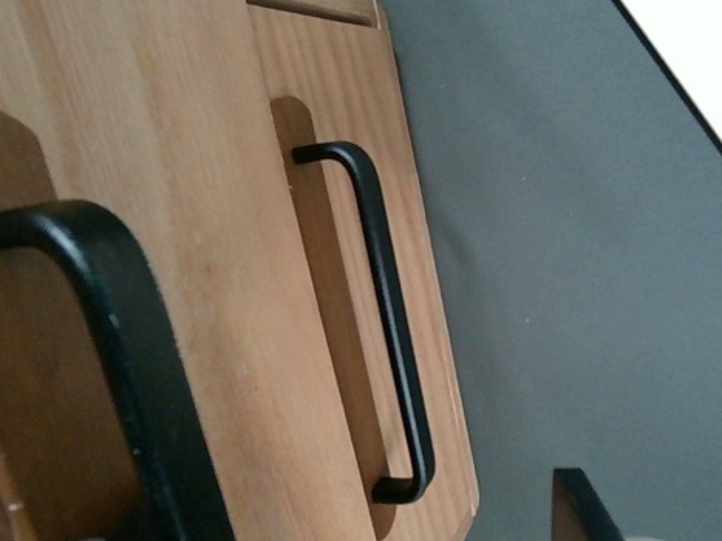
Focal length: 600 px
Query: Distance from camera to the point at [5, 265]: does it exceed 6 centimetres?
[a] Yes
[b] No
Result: a
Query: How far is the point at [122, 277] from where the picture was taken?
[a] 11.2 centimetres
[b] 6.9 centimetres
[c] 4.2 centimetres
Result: a
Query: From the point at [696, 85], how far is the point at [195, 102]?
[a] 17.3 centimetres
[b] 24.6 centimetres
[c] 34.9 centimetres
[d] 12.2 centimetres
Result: b
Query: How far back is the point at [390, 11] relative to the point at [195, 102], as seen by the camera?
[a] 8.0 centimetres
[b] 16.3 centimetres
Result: b
